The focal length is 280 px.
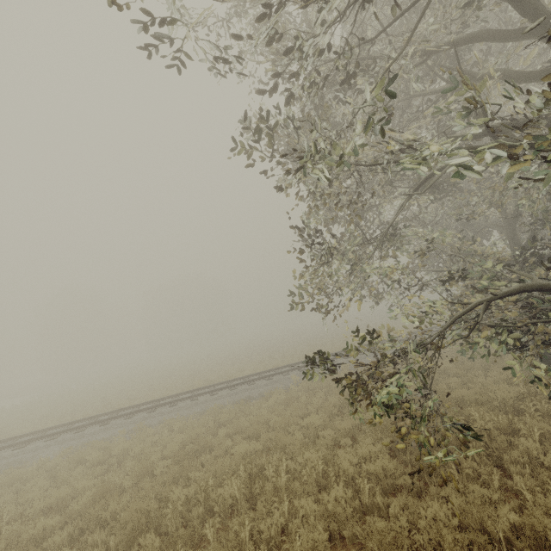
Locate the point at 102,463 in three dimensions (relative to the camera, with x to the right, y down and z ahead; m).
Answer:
(-6.45, 7.03, 10.29)

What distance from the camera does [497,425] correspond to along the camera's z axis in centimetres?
707

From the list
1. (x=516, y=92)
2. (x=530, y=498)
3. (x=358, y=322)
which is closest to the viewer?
(x=516, y=92)

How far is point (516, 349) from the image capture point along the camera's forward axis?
7.01 meters

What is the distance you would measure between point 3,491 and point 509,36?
59.9ft

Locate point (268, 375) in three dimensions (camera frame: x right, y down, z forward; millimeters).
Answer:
(-443, 6075, 16688)

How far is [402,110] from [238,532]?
450 inches

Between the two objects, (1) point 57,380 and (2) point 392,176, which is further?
(1) point 57,380

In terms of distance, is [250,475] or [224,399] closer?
[250,475]

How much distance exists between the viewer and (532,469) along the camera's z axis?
18.9 ft

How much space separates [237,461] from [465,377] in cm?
931

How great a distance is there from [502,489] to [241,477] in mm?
5745

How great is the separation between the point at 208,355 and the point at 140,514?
3411 cm

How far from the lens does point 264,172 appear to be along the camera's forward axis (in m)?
5.59

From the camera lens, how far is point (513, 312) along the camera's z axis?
6.23 meters

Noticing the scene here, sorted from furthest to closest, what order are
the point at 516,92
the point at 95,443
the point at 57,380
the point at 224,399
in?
1. the point at 57,380
2. the point at 224,399
3. the point at 95,443
4. the point at 516,92

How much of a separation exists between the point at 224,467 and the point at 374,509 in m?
4.03
